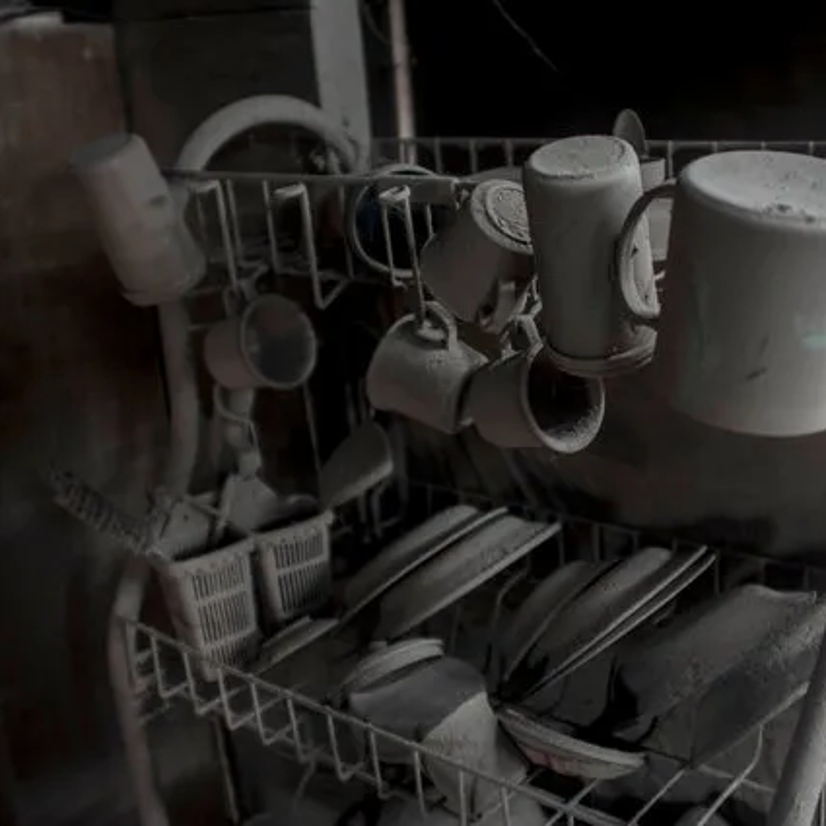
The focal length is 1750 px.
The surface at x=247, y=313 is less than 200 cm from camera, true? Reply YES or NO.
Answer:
YES
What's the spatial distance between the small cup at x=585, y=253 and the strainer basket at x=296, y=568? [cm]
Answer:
approx. 47.3 cm
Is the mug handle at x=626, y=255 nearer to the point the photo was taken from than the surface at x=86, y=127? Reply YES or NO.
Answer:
YES
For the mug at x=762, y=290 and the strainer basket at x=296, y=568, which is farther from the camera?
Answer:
the strainer basket
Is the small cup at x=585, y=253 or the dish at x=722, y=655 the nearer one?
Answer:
the small cup
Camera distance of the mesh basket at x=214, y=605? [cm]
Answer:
approx. 125.1 cm
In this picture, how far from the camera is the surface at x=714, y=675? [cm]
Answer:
approx. 113.5 cm
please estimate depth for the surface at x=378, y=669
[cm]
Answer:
approx. 117.8 cm
